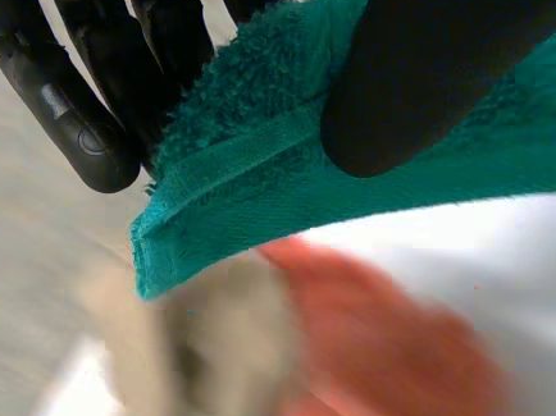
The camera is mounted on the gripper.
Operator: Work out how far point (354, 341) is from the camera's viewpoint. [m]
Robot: Approx. 0.278 m.
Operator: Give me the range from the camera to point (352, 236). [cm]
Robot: Approx. 34.4 cm.
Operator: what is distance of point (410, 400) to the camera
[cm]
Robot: Approx. 23.7 cm.
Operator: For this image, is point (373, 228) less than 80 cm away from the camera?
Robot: Yes.
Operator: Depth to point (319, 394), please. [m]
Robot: Approx. 0.260 m.
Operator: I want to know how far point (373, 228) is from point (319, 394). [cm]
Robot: Approx. 11.9 cm.
